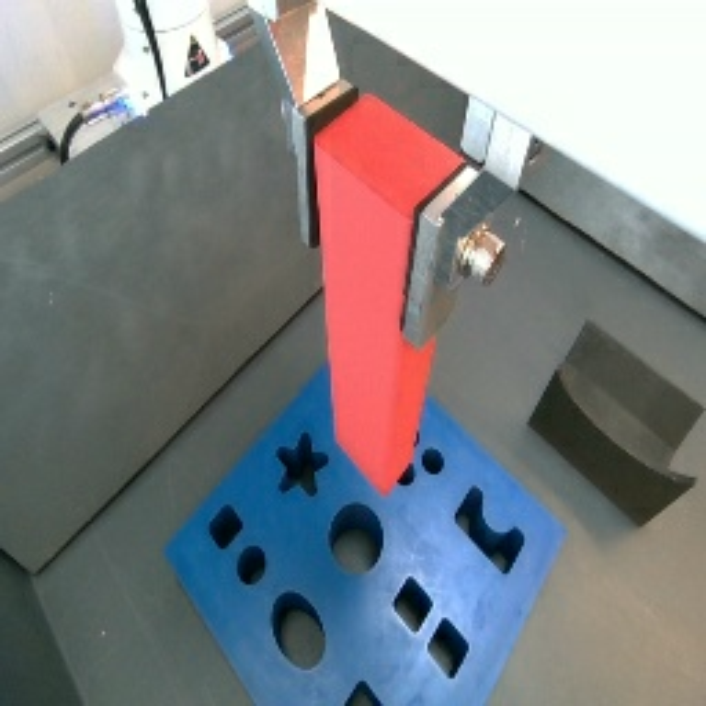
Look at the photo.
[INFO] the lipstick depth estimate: No lipstick in this image
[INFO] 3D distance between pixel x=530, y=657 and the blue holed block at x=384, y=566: 135 mm
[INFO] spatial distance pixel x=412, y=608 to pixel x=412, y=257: 297 mm
